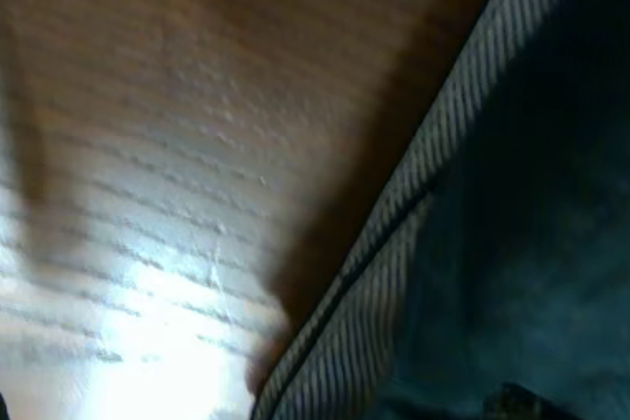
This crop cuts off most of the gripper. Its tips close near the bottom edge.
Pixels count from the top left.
so is the navy garment @ [592, 296] left of the tool tip or what
=> No.
Given the gripper's current pointing direction, how far ahead of the fingertips is the navy garment @ [592, 296]?
=> 0.043 m.
